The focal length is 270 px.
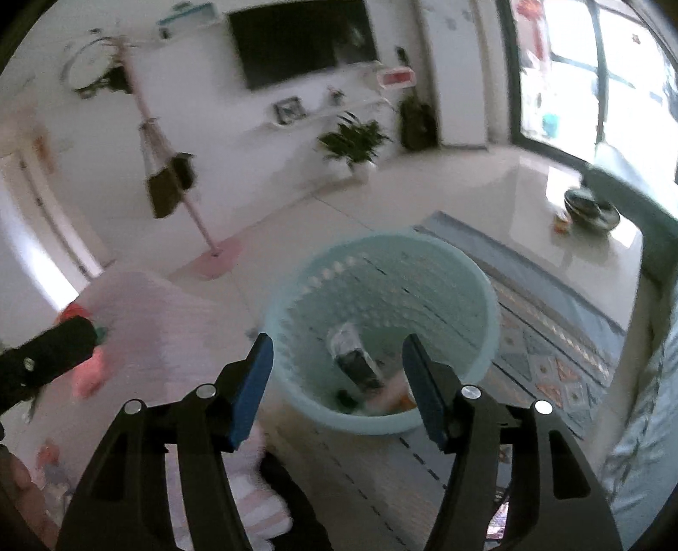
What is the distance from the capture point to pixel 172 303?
251 mm

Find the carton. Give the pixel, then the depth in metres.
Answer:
(356, 362), 0.340 metres

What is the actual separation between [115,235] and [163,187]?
60.0 cm

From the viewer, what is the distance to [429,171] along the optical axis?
186.3 cm

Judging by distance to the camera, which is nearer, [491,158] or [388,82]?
[388,82]

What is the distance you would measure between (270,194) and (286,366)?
1.743 metres

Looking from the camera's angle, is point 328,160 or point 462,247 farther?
point 328,160

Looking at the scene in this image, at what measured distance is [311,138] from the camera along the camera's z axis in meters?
1.746

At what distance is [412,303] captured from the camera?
400 mm

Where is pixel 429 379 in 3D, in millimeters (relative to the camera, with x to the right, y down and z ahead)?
(32, 37, 85)

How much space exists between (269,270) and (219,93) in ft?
3.848

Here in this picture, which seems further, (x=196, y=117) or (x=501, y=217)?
(x=196, y=117)

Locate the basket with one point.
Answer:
[491,324]

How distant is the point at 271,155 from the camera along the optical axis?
166.2 centimetres

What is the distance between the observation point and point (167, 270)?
1.634 meters

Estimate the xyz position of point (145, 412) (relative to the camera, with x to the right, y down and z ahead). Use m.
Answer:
(-0.061, 0.043, 0.059)

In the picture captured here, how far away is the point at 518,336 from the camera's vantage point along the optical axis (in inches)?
17.84

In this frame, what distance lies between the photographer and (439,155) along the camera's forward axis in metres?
2.054

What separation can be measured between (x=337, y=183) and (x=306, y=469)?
6.350 feet
